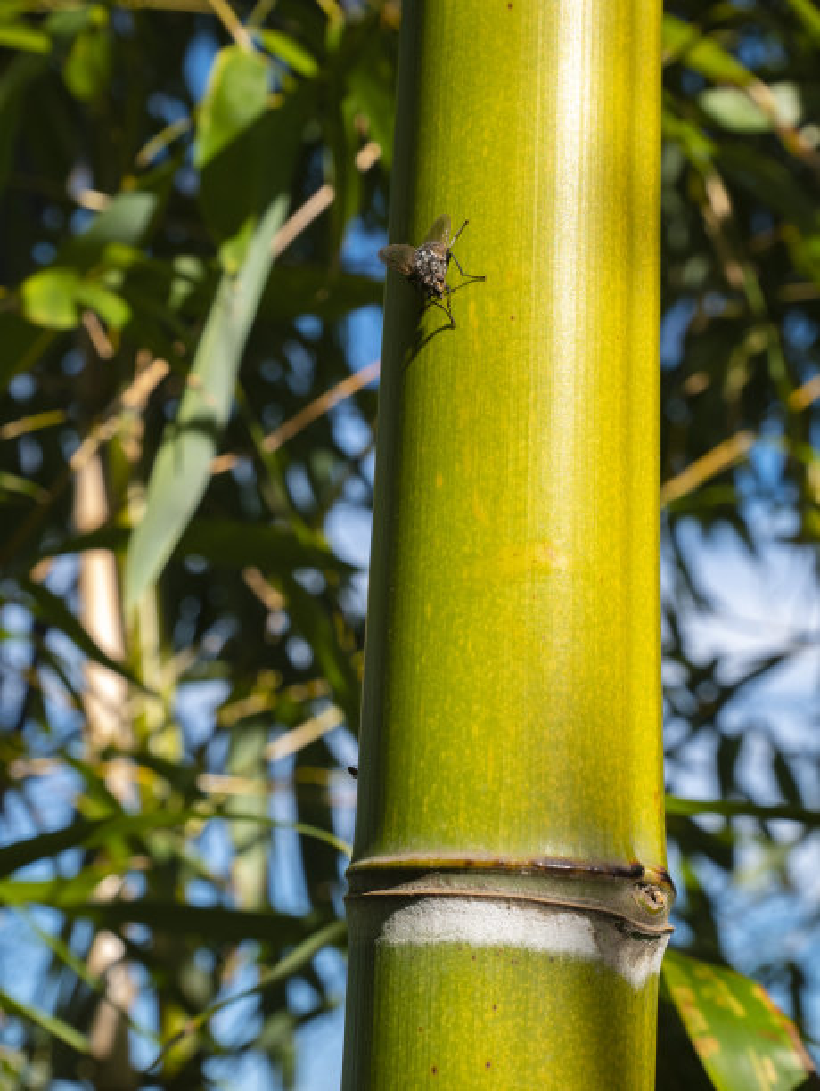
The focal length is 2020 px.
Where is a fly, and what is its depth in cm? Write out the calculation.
Location: (430, 264)
Opposite edges: (421, 245), (455, 327)
Span in pixels = √((455 − 421)² + (327 − 245)²) = 89 px
Physical span ≈ 1.1 cm
Distance from the camera = focal length × physical span / span in pixels = 2020 × 1.1 / 89 = 25.0 cm
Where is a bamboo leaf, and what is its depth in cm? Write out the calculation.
Location: (207, 389)
Opposite edges: (129, 607), (300, 100)
Span in pixels = √((300 − 129)² + (607 − 100)²) = 535 px
Physical span ≈ 11.3 cm
Distance from the camera = focal length × physical span / span in pixels = 2020 × 11.3 / 535 = 42.7 cm
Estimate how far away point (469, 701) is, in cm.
23.3
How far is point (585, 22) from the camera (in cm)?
25.4
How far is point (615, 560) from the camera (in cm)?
24.2
